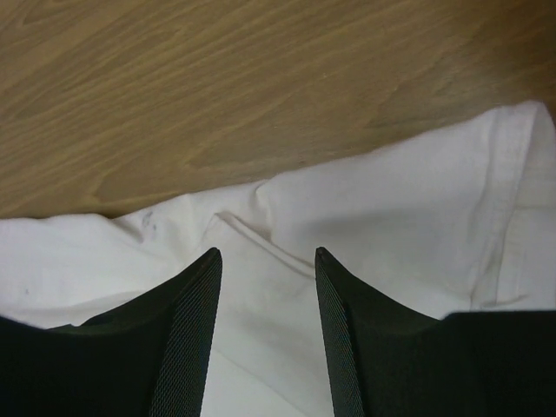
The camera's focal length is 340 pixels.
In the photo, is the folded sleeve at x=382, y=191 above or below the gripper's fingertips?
In the photo, the folded sleeve at x=382, y=191 is above the gripper's fingertips.
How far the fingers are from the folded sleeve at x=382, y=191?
9.1 cm away.
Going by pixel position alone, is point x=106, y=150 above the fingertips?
Yes.
